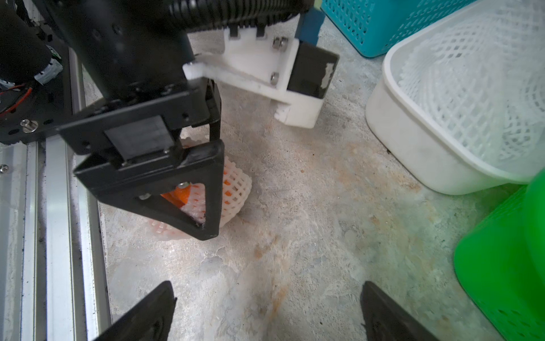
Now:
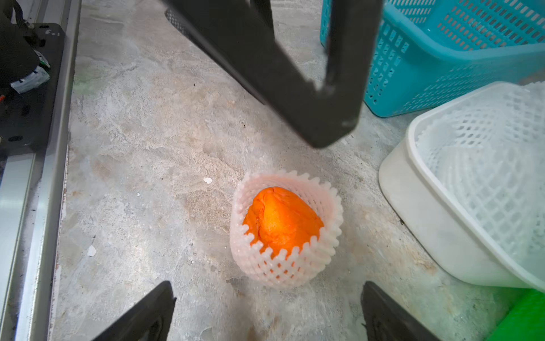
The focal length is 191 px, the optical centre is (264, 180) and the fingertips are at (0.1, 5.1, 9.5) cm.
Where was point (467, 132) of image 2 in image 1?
[447, 53]
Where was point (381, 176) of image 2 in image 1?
[367, 113]
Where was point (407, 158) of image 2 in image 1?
[385, 86]
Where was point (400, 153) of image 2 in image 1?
[380, 84]
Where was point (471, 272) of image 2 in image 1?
[450, 182]
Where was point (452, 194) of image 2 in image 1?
[427, 112]
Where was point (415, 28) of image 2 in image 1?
out of view
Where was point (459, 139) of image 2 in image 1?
[439, 61]
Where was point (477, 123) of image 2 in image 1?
[458, 42]
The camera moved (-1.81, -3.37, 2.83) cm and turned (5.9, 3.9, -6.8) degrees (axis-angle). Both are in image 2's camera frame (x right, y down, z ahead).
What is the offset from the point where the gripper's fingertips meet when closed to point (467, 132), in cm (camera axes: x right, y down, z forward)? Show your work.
Same point in image 1: (447, 53)
Lens distortion: small
With the camera's turn undone = (447, 53) rotated by (-5.9, -3.9, 6.8) degrees = (426, 105)
Shift in x = 426 - 467 = -41 px
Pixels from centre = 426 - 264 = 162 px
Depth = (focal length * move right - pixels from centre * move ahead) / shift = (191 * (-1.81) - 162 * 2.83) / (-41) = (-345.71 - 458.46) / (-41) = -804.17 / (-41) = 19.6 cm
Right of the camera: about 20.9 cm
Down from the camera: about -4.6 cm
From the fingertips = (right, down, depth) - fingertips = (20.9, -4.6, 19.6) - (0.1, 5.1, 9.5) = (20.8, -9.7, 10.1) cm
Between the fingers? no
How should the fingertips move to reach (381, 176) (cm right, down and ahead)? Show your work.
Same point in image 1: (367, 113)
Lens distortion: small, but non-square pixels can throw off triangulation
Depth: about 22.1 cm
Right of the camera = (x - centre x) * depth / focal length = (381 - 264) * 22.1 / 191 = 13.5 cm
Down from the camera = (y - centre y) * depth / focal length = (176 - 180) * 22.1 / 191 = -0.5 cm
From the fingertips = (right, down, depth) - fingertips = (13.5, -0.5, 22.1) - (0.1, 5.1, 9.5) = (13.4, -5.6, 12.6) cm
Between the fingers? no
